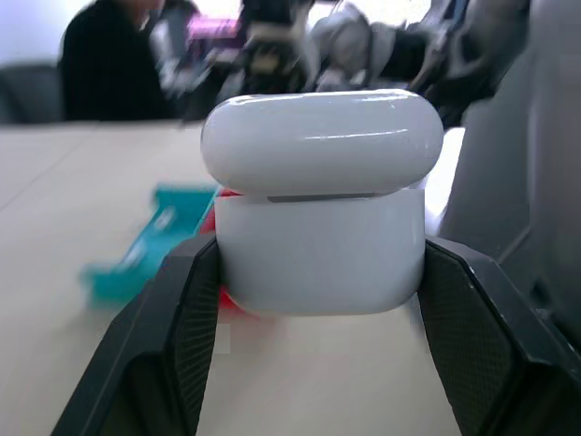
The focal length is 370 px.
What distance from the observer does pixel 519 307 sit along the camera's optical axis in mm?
62

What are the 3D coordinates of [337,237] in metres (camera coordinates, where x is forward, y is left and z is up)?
(0.082, -0.010, -0.004)

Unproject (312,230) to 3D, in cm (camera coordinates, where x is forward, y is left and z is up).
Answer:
(8.3, -0.5, -0.3)

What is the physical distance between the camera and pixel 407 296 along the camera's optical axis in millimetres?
87

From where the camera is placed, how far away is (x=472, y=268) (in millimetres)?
73

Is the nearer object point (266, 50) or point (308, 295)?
point (308, 295)

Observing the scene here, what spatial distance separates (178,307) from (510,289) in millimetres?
59

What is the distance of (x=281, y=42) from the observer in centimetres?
26.7

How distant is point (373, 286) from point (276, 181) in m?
0.032

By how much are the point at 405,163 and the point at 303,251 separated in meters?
0.029

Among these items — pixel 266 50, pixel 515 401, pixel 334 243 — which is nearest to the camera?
pixel 515 401

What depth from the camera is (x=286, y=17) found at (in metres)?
0.267

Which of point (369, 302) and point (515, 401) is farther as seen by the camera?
point (369, 302)

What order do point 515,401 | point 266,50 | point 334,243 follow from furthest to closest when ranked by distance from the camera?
point 266,50, point 334,243, point 515,401

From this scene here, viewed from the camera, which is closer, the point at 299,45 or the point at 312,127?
the point at 312,127

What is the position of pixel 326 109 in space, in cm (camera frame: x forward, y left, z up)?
(7.5, -0.7, 2.2)

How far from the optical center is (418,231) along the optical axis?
0.284ft

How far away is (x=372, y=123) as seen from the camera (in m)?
0.074

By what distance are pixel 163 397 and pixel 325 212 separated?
47 mm

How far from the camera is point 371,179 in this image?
0.253ft

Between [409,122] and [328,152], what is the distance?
1.7 cm

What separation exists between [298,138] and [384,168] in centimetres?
1.8

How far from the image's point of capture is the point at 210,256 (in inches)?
3.38
